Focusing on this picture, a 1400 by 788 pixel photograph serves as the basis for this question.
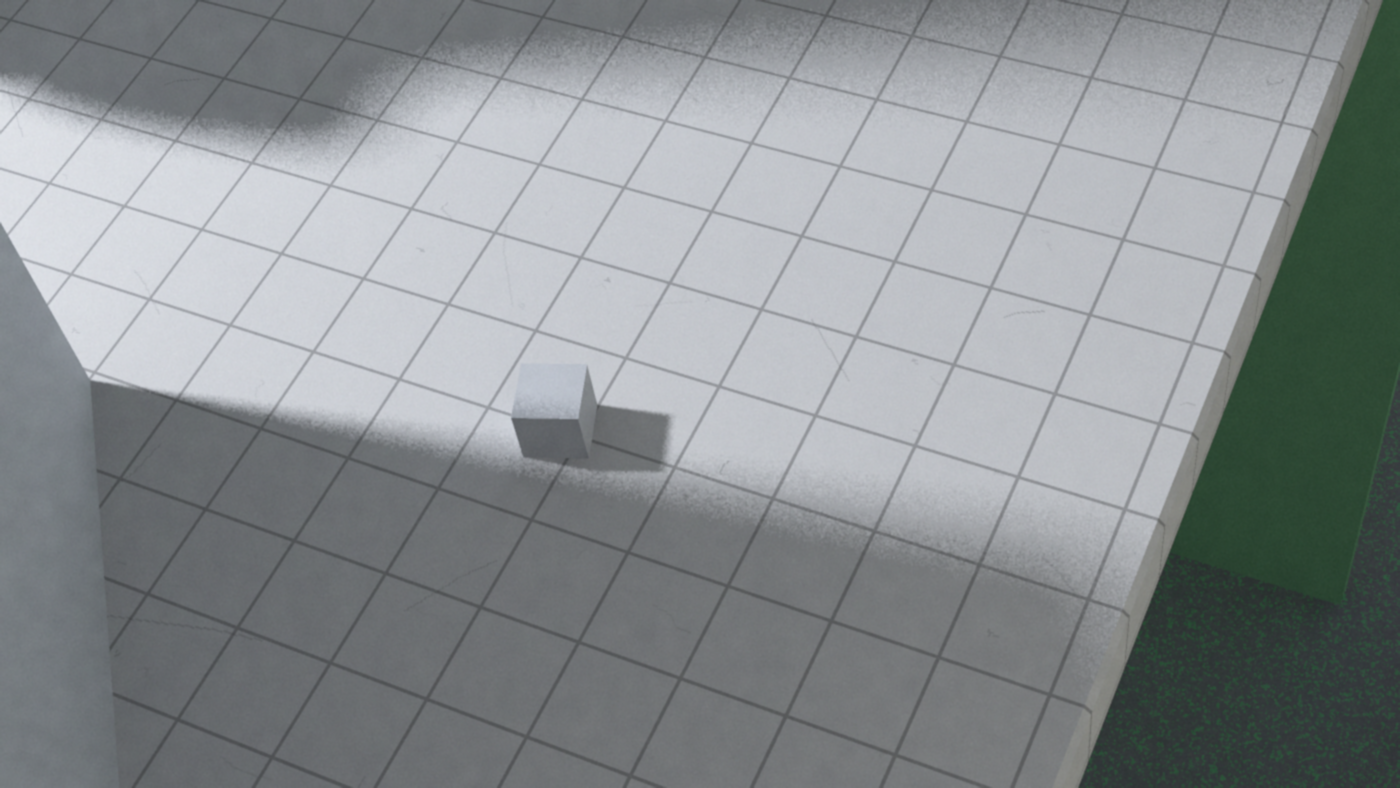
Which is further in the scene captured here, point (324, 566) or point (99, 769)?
point (324, 566)

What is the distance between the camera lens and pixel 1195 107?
64.4 cm

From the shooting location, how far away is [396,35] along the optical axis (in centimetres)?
70.3

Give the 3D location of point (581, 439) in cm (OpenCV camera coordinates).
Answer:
(-3.3, 1.2, 58.4)

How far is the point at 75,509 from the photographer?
574 millimetres

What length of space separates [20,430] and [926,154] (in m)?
0.275

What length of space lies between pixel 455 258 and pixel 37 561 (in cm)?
16.9

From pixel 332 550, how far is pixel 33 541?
86 mm

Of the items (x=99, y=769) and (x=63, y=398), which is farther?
(x=63, y=398)

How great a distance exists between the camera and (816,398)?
59.5 centimetres

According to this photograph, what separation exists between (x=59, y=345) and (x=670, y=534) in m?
0.183

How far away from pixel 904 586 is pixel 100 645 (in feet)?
0.698

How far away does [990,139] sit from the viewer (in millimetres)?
645

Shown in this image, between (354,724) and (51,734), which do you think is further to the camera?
(354,724)

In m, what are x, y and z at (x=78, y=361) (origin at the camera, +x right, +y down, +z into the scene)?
(-0.181, -0.009, 0.620)

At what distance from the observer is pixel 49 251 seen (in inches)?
26.07

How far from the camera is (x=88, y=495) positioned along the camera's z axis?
1.941 ft

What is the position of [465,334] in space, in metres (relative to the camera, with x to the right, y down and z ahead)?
(-0.069, -0.017, 0.623)

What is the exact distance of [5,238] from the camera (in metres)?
0.573

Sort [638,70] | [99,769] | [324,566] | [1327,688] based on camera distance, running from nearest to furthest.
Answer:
[99,769]
[324,566]
[638,70]
[1327,688]

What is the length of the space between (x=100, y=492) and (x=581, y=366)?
0.469ft

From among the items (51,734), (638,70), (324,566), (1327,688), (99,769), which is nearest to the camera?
(51,734)

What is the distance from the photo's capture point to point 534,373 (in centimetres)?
58.7
